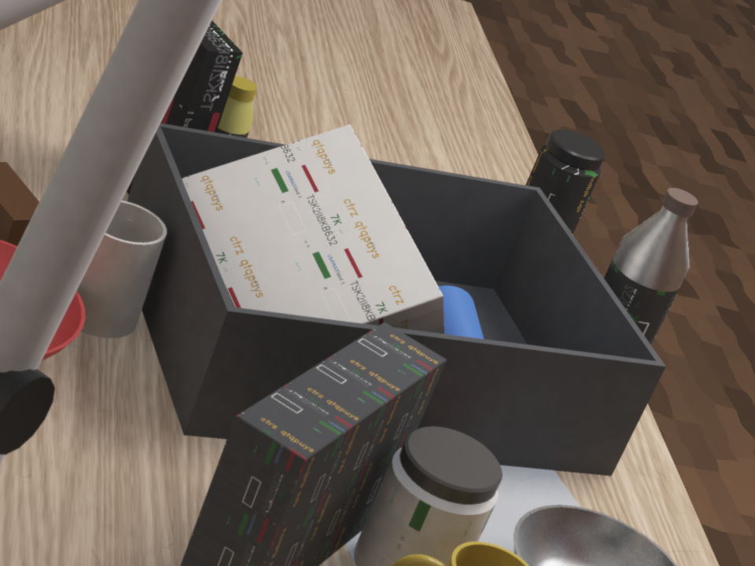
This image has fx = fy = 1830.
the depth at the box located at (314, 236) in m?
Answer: 1.53
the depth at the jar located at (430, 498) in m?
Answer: 1.31
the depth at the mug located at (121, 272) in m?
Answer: 1.50
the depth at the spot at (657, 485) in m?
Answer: 1.63
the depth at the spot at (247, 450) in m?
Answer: 1.22
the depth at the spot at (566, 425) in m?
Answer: 1.57
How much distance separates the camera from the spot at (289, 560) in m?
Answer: 1.29
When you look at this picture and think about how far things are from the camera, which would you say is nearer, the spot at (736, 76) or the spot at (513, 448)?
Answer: spot at (513, 448)
